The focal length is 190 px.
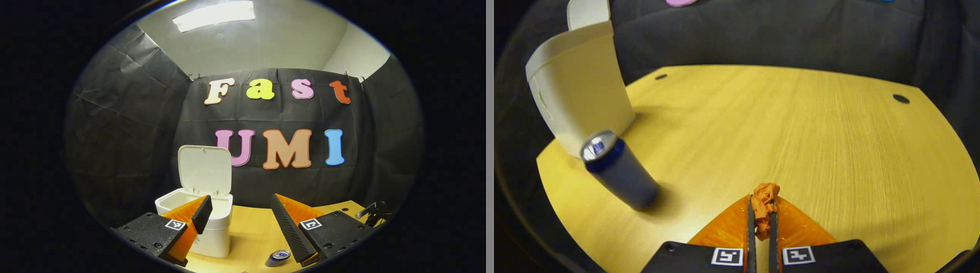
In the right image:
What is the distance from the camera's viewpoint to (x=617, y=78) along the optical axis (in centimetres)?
30.3

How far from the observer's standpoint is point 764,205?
0.406 feet

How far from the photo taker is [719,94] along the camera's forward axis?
46.4 cm

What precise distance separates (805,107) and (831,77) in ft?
0.85

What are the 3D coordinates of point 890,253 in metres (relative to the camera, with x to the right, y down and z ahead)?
(0.164, 0.150, 0.108)

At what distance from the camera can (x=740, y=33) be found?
632 millimetres

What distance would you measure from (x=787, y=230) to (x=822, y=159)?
7.23 inches

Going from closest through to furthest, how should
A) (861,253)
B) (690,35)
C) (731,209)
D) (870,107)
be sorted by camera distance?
(861,253), (731,209), (870,107), (690,35)

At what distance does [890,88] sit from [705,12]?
78.1 cm

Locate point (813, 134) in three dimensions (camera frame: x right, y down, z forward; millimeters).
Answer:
(129, -5, 297)

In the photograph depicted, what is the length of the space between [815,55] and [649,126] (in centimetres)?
60.3

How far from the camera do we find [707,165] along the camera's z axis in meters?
0.27

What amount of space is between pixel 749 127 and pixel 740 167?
0.10 metres

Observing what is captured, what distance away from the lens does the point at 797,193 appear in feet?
0.68

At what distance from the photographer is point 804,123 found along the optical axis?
1.072ft

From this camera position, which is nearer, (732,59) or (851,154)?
(851,154)

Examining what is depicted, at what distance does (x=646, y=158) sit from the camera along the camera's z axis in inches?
11.47

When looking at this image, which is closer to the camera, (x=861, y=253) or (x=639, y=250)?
(x=861, y=253)

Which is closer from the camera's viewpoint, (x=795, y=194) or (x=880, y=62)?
(x=795, y=194)

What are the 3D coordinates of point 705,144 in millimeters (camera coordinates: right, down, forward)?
(-51, 15, 304)

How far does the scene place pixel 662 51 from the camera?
2.606ft

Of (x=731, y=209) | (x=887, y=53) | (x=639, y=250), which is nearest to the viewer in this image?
(x=731, y=209)

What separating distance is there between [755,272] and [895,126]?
40.6 centimetres
